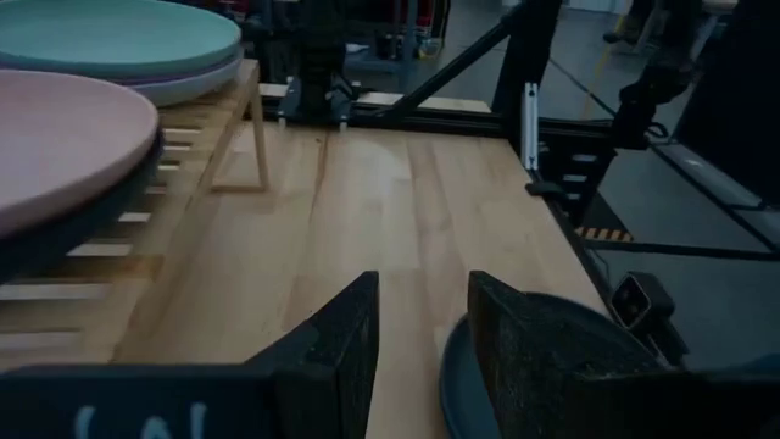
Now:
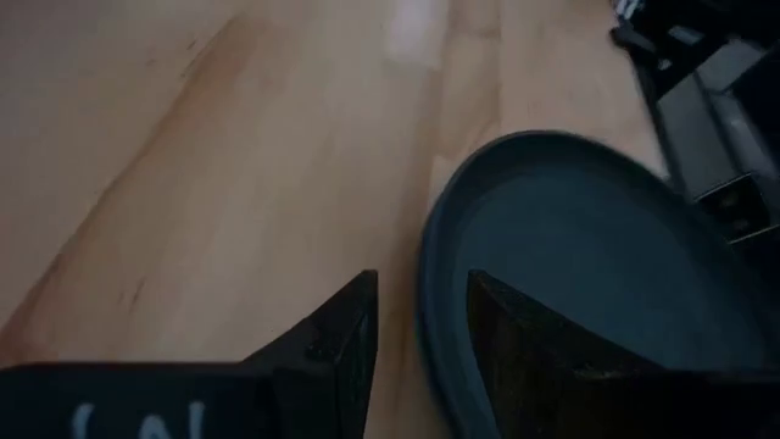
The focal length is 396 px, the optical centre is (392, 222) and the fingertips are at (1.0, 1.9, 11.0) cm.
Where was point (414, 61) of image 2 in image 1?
[404, 268]
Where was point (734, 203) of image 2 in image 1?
[627, 296]
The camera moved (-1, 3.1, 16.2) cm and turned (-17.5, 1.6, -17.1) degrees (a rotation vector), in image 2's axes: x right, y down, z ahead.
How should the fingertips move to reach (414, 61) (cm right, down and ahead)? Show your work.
Same point in image 1: (404, 268)
Lens distortion: small
Corrected for the turn = (404, 268) rotated by (17.5, -1.6, 17.1) degrees = (397, 148)
Parallax in y = 148 - 61 = 87 px
Pixels from centre = 148 - 222 = -74 px
Depth = (focal length * move down - pixels from centre * move ahead) / parallax = (396 * 3.1 - (-74) * 16.2) / 87 = (1227.6 - (-1198.8)) / 87 = 2426.4 / 87 = 27.9 cm
Right of the camera = (x - centre x) * depth / focal length = (414 - 392) * 27.9 / 396 = 1.5 cm
Down from the camera = (y - centre y) * depth / focal length = (61 - 222) * 27.9 / 396 = -11.3 cm
Offset = (right, down, depth) - fingertips = (1.5, -11.3, 27.9) - (1.0, 1.9, 11.0) = (0.5, -13.2, 16.9) cm
If I closed now, would that point be between the fingertips? no
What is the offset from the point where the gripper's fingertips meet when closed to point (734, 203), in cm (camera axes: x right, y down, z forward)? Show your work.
Same point in image 1: (627, 296)
Lens distortion: small
Corrected for the turn = (627, 296) rotated by (17.5, -1.6, 17.1) degrees = (592, 237)
Parallax in x = 592 - 734 = -142 px
Pixels from centre = 592 - 392 = 200 px
Depth = (focal length * move right - pixels from centre * move ahead) / parallax = (396 * (-1) - 200 * 16.2) / (-142) = (-396 - 3240) / (-142) = -3636 / (-142) = 25.6 cm
Right of the camera ≈ 22.4 cm
Down from the camera ≈ -1.3 cm
Offset = (right, down, depth) - fingertips = (22.4, -1.3, 25.6) - (1.0, 1.9, 11.0) = (21.4, -3.2, 14.6) cm
If I closed now, would that point be between the fingertips? no
